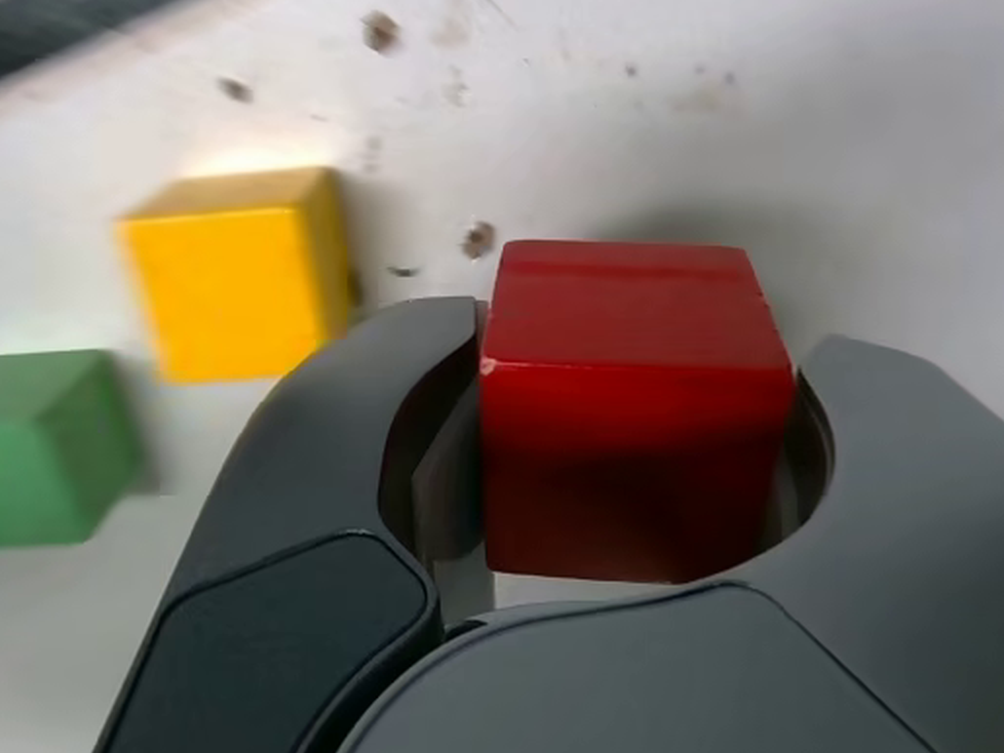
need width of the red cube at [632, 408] It's about 3.8cm across.
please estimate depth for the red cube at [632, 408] The red cube at [632, 408] sits about 9.6cm away.
